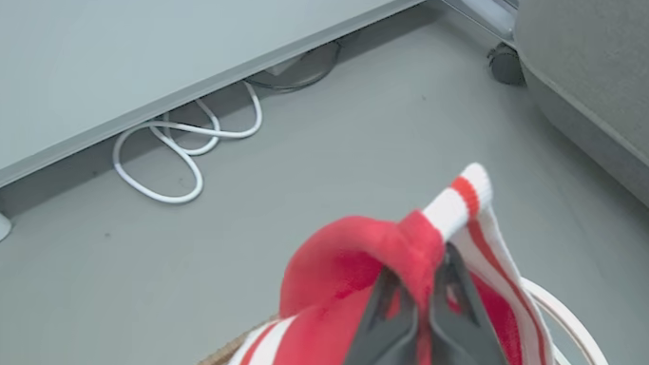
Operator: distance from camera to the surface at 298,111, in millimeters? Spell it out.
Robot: six hundred eighty-four millimetres
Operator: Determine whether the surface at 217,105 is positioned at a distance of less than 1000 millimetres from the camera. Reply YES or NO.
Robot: YES
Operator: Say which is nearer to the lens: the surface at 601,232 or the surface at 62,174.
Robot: the surface at 601,232
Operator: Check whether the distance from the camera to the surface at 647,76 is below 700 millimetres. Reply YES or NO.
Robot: YES
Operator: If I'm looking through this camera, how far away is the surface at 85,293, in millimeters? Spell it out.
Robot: five hundred fifty-four millimetres
